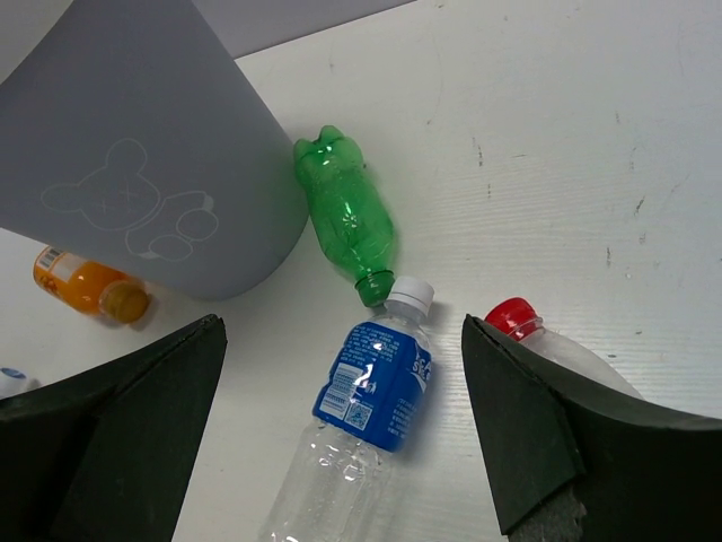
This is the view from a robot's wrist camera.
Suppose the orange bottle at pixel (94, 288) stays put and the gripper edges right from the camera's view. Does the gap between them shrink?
No

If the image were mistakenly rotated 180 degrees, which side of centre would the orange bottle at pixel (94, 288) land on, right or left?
Right

